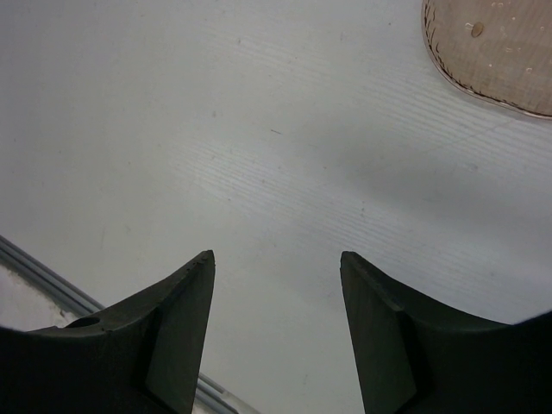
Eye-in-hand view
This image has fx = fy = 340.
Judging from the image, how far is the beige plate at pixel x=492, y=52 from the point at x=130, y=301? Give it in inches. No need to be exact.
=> 9
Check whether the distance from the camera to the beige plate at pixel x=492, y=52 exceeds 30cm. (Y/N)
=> N
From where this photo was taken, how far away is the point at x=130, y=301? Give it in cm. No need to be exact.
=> 9
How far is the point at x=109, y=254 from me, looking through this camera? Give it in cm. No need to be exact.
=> 39
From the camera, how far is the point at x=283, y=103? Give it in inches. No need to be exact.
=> 11
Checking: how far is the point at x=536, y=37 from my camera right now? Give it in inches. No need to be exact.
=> 8
